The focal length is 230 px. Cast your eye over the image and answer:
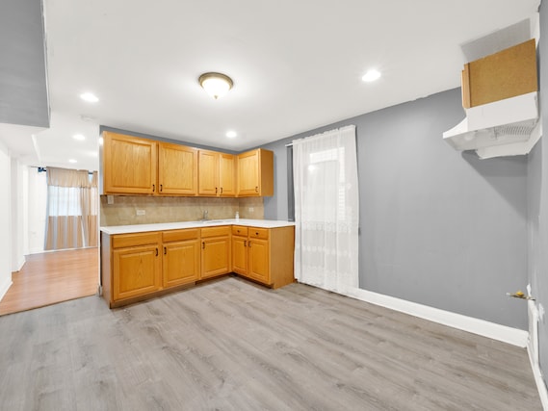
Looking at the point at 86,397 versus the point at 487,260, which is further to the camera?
the point at 487,260

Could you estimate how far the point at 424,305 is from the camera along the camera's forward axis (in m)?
2.54

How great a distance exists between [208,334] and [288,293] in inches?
52.3

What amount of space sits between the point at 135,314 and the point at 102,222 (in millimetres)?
1480

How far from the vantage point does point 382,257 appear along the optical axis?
2.85 metres

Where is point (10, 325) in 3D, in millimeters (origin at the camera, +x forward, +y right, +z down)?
(2180, -2638, 1201)

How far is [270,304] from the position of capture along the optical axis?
279cm

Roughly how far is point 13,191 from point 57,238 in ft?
8.62

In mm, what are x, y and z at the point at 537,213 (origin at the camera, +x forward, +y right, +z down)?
(1644, 1739, 51)

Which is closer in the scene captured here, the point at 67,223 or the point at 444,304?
the point at 444,304

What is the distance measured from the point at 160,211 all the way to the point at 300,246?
2.35m

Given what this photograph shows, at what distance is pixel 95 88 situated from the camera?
2125mm

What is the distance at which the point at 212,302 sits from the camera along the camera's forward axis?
9.21ft

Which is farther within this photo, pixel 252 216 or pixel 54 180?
pixel 54 180

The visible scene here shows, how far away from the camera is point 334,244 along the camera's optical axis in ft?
10.6

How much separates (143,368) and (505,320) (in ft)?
9.83

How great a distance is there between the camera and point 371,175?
296 centimetres

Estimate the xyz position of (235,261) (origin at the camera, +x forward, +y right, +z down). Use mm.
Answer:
(3794, -648, 916)

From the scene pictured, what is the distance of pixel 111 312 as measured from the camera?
253cm

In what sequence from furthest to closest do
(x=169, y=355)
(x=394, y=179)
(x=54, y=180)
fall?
(x=54, y=180), (x=394, y=179), (x=169, y=355)

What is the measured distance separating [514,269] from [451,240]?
474 mm

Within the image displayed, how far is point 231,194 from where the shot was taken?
428 cm

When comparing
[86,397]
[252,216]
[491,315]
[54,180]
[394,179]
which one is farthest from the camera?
[54,180]
